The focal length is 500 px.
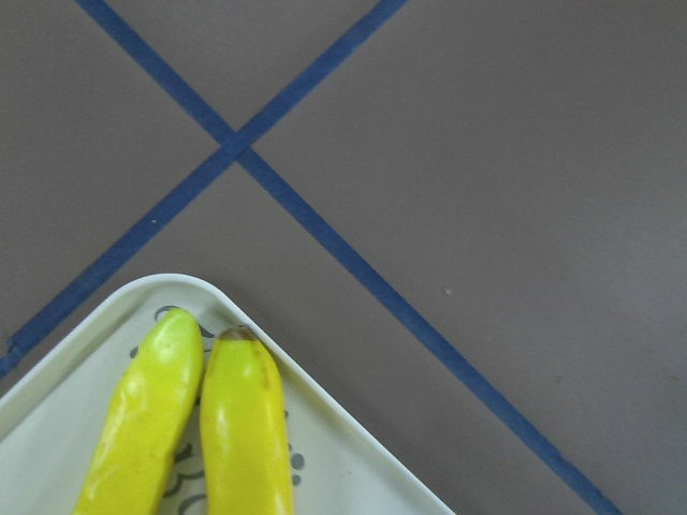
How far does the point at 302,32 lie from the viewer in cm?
26.8

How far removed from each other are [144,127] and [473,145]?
17.3 centimetres

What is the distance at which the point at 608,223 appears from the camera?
0.28m

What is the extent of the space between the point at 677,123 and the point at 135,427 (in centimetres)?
33.4

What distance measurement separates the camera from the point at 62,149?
9.68 inches

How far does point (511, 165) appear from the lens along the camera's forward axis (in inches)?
10.80

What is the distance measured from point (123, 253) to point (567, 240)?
0.774 ft

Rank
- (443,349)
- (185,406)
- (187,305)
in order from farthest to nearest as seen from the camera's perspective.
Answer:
1. (443,349)
2. (187,305)
3. (185,406)

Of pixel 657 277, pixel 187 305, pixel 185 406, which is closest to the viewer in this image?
pixel 185 406

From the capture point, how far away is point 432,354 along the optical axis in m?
0.27

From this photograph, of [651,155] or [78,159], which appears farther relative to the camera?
[651,155]

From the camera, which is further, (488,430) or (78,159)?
(488,430)

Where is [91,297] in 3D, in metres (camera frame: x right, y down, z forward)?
(-0.124, 0.019, 0.244)

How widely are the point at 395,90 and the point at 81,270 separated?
0.18 metres

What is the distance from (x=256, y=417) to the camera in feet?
0.71

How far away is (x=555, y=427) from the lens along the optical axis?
0.27m

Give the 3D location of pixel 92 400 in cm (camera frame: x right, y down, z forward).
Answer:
(-12.0, 6.7, 23.7)

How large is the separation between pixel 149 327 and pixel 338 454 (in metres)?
0.11

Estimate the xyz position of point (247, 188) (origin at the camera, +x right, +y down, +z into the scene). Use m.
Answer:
(-0.050, -0.037, 0.258)

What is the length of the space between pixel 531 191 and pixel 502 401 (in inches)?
4.57

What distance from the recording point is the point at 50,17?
0.812 ft

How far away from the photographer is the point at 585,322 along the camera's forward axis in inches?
10.94

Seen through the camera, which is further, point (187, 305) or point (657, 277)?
point (657, 277)
